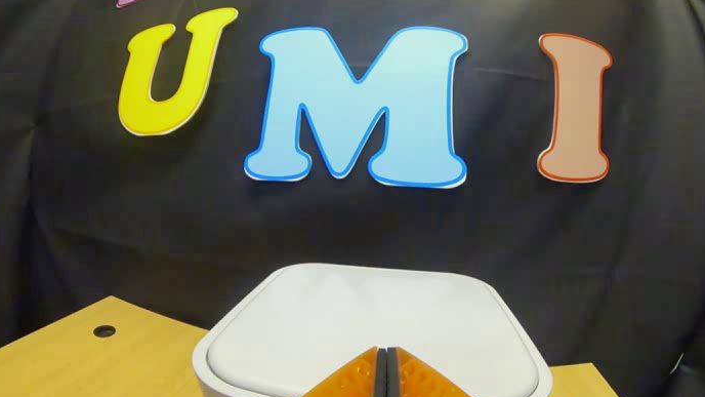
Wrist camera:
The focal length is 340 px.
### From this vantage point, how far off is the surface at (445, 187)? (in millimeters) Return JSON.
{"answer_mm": 468}

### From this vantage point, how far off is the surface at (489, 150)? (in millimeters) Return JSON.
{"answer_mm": 464}

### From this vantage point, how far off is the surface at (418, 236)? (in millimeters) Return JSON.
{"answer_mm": 500}

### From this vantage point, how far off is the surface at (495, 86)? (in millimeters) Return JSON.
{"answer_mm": 447}

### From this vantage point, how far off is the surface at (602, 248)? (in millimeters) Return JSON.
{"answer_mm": 463}

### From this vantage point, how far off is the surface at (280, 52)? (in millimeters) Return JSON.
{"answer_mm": 499}

